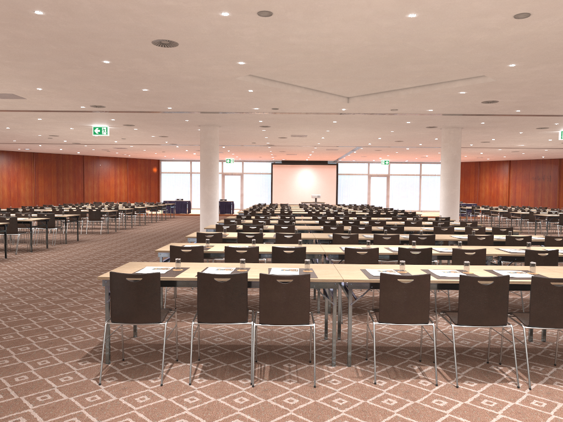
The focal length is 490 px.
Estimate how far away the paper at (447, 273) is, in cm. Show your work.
Endpoints: (428, 269), (465, 274)
Actual size ~ 36.8 cm
Size in the image = sqrt((465 - 428)**2 + (274 - 269)**2) = 37 px
Depth = focal length * actual size / size in the image = 490 * 36.8 / 37 = 487.4 cm
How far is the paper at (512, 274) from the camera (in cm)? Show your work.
Endpoints: (495, 273), (532, 275)
Actual size ~ 36.8 cm
Size in the image = sqrt((532 - 495)**2 + (275 - 273)**2) = 37 px
Depth = focal length * actual size / size in the image = 490 * 36.8 / 37 = 487.4 cm
